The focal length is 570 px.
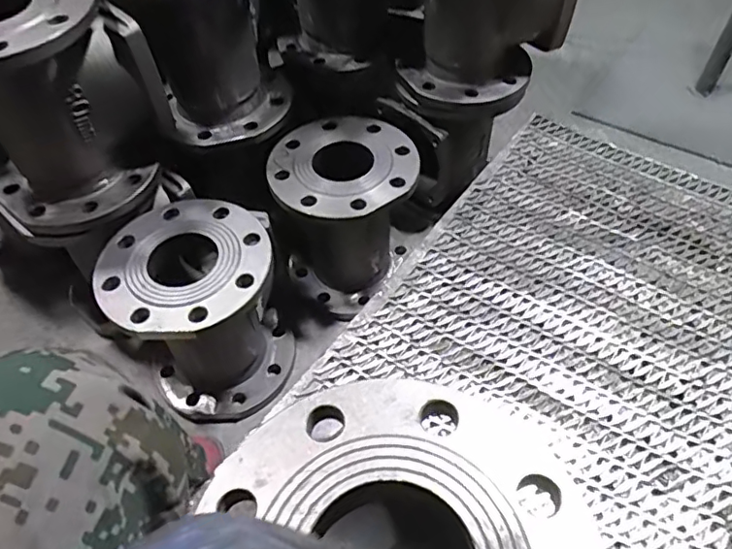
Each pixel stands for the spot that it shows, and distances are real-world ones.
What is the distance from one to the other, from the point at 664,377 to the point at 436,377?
8.72 inches

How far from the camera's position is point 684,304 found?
602mm

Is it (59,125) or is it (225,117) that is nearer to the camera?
(59,125)

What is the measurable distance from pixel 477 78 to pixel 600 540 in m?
0.58

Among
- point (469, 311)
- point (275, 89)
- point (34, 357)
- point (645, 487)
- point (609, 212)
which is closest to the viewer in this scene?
point (34, 357)

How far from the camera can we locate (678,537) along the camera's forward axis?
0.47 meters

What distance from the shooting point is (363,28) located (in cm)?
81.6

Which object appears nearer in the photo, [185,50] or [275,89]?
[185,50]

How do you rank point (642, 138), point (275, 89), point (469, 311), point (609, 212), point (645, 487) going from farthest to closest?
point (642, 138) > point (275, 89) > point (609, 212) > point (469, 311) > point (645, 487)

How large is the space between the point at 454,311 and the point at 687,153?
2.189 feet

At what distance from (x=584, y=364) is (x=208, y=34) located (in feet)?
1.85

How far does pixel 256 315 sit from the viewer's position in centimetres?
71.8

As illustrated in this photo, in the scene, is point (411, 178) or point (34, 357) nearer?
point (34, 357)

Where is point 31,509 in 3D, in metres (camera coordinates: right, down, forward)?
(-0.151, 0.106, 0.256)

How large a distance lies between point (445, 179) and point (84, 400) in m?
0.67

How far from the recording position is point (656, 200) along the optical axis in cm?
68.8

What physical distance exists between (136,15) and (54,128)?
0.505ft

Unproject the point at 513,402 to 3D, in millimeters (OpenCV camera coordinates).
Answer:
(142, 123, 548)

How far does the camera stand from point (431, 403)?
31.3 centimetres

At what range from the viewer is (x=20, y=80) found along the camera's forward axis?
54.1cm

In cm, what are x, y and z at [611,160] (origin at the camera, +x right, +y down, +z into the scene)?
(31.5, -14.7, 73.1)

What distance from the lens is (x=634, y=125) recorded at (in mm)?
1079

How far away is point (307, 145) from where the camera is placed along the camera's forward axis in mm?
751
